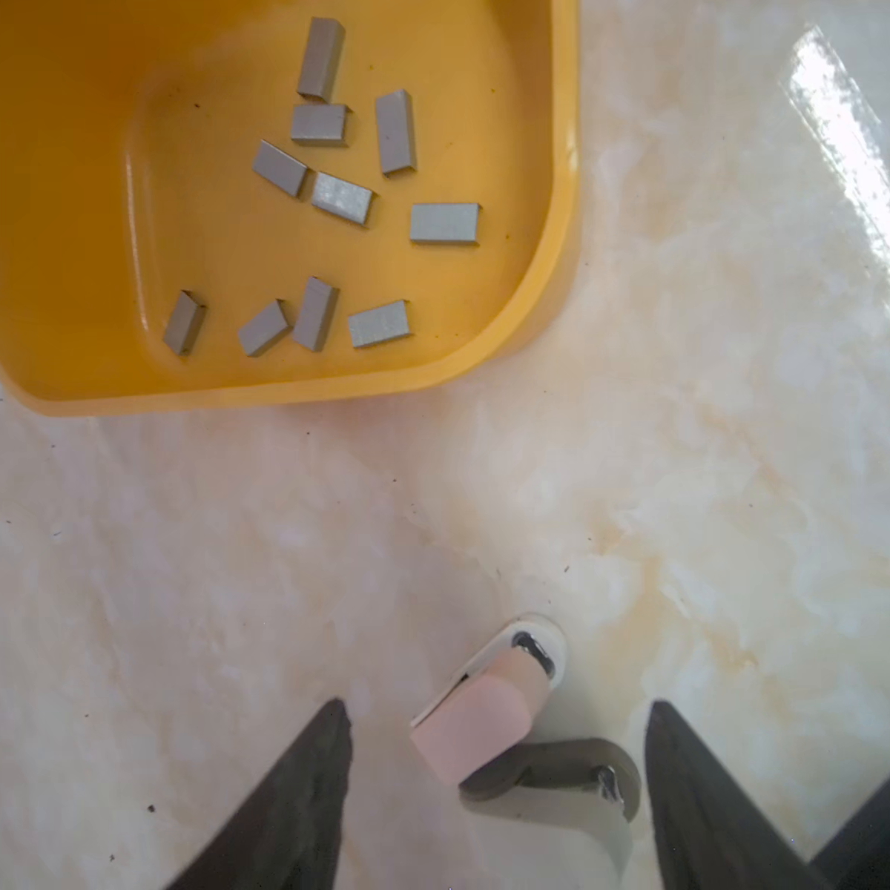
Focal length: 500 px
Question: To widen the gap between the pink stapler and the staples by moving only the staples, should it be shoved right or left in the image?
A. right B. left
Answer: B. left

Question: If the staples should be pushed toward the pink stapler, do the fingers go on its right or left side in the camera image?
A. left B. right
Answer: A. left

